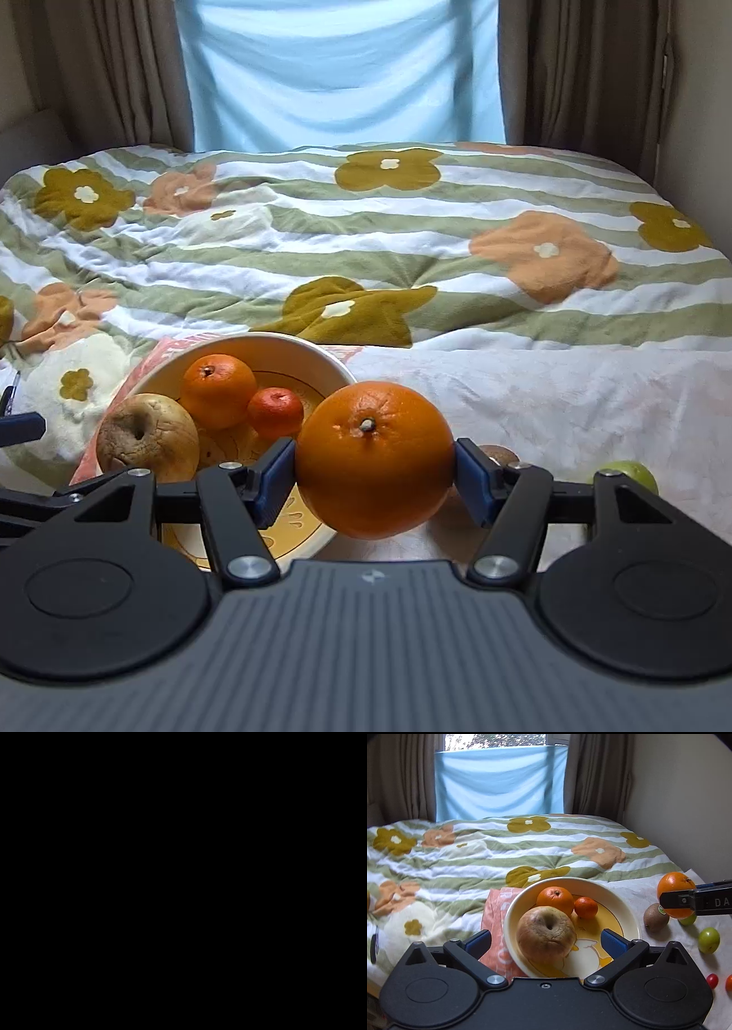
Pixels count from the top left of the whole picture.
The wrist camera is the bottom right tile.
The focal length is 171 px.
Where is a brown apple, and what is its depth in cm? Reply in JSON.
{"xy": [545, 934], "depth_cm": 17.6}
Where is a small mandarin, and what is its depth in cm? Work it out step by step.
Pixel: (585, 907)
Edge pixels: (586, 896), (586, 919)
Span in the image = 919 - 896 = 23 px
True span ~ 3.6 cm
Distance from the camera = focal length * true span / span in the image = 171 * 3.6 / 23 = 26.8 cm
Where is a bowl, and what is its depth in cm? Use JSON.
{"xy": [629, 914], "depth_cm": 24.6}
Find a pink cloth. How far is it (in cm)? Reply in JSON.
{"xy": [494, 914], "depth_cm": 26.2}
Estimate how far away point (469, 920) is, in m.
0.471
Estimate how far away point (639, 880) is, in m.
0.385
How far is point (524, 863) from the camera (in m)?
0.710
